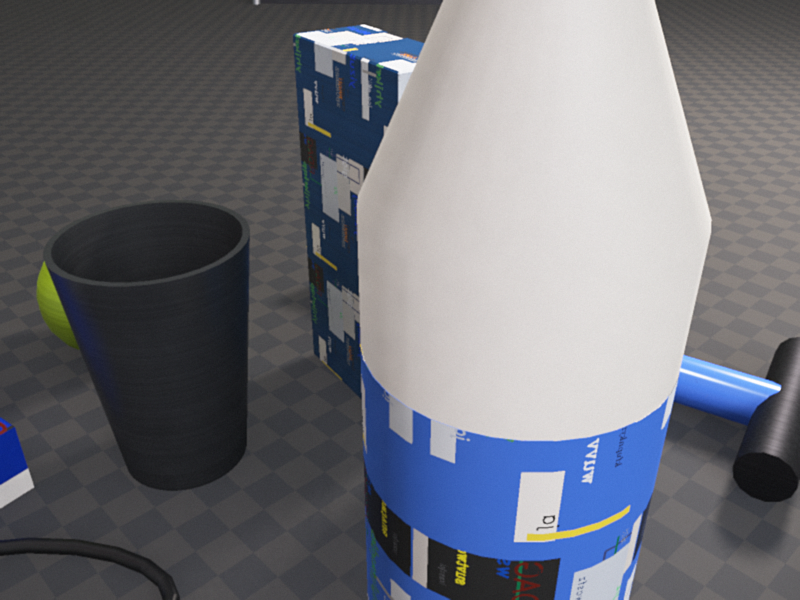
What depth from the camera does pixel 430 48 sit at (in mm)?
147

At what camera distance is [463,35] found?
0.455 feet

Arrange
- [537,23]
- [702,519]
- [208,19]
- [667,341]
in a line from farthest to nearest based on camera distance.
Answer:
[208,19] → [702,519] → [667,341] → [537,23]

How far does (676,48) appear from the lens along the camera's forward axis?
1.155 meters

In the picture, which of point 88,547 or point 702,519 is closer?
point 88,547

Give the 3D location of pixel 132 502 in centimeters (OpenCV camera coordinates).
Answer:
(-12.0, 9.1, 34.5)

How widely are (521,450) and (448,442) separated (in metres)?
0.015

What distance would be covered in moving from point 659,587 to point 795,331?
9.25 inches

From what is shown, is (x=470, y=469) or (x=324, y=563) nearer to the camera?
(x=470, y=469)

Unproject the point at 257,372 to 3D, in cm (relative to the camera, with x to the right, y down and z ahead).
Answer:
(-8.0, 4.1, 43.2)

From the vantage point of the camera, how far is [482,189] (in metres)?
0.137

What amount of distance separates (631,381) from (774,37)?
1282mm

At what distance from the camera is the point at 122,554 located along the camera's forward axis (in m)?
0.312

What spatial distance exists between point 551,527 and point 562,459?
19 mm

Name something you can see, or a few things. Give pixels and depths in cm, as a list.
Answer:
- cup (162, 332): 29.9 cm

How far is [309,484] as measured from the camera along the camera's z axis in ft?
1.165

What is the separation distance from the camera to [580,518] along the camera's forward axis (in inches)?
6.60

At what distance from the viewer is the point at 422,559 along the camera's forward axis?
0.600 ft
